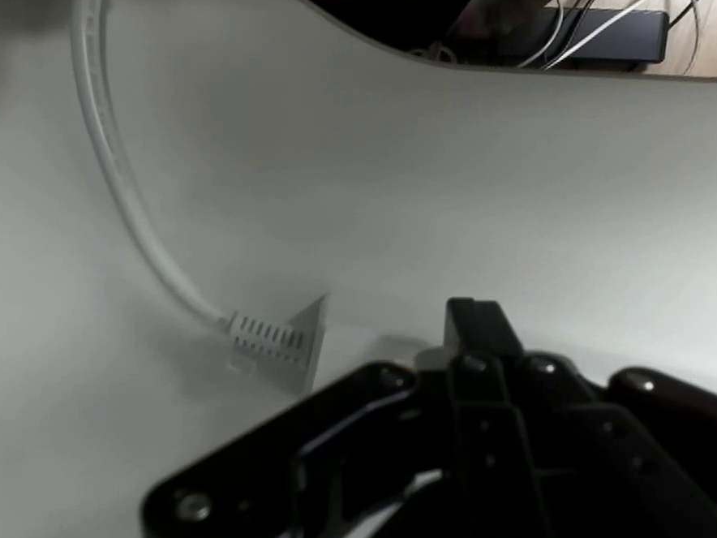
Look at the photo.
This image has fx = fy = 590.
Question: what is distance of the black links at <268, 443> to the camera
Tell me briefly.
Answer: The black links at <268, 443> lies at roughly 3.9 inches from the camera.

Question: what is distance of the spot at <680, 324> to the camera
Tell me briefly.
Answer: The spot at <680, 324> lies at roughly 9.0 inches from the camera.

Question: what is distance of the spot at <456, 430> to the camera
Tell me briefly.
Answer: The spot at <456, 430> lies at roughly 3.8 inches from the camera.

